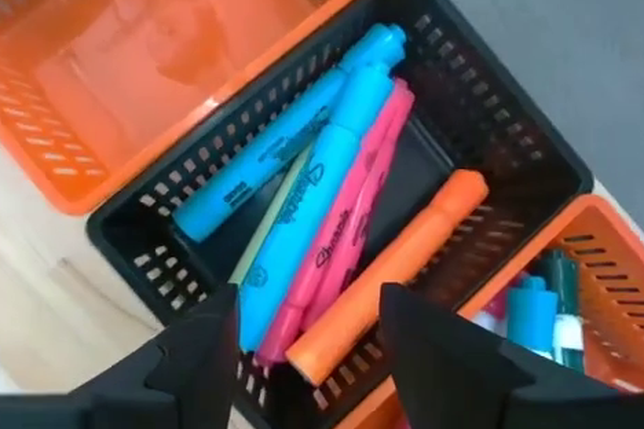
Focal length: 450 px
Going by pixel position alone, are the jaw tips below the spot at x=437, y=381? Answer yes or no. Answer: no
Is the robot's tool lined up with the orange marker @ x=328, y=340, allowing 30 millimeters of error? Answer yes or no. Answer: no
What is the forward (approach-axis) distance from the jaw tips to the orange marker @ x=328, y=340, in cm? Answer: 4.9 centimeters
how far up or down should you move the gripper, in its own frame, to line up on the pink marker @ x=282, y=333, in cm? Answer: 4.7 centimeters down
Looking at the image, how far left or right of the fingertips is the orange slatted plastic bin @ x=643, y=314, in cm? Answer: 14.5 centimeters to the right
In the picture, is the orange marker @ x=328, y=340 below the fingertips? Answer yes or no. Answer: yes
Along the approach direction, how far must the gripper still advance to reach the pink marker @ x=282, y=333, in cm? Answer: 5.2 centimeters
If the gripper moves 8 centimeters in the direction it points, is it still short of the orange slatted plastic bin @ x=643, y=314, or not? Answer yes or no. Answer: no
